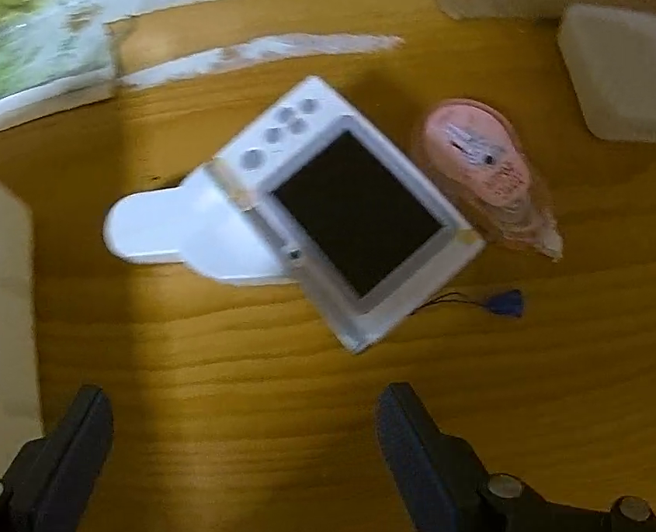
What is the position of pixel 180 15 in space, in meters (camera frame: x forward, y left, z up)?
(0.258, 0.086, 0.156)

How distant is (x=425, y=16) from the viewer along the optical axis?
0.777 feet

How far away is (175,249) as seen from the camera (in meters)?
0.193

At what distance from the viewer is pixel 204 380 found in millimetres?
197

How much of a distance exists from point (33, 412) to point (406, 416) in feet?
0.595

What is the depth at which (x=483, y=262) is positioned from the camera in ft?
0.652

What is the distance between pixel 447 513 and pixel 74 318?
0.200m

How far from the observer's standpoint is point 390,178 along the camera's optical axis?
16.5cm

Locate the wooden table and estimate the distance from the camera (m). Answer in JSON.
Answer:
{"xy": [318, 495], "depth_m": 0.180}

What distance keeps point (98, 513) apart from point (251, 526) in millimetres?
75

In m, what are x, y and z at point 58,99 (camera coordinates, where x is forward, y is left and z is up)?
(0.250, 0.163, 0.105)

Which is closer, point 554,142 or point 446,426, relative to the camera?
point 446,426

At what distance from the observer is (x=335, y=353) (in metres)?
0.195

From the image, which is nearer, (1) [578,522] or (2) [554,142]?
(1) [578,522]

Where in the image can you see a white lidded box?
[652, 84]

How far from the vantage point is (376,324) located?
0.511 ft

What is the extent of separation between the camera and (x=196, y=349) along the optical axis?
20.2cm

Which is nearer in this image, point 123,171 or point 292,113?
point 292,113

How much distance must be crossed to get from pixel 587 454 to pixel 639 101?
0.158m
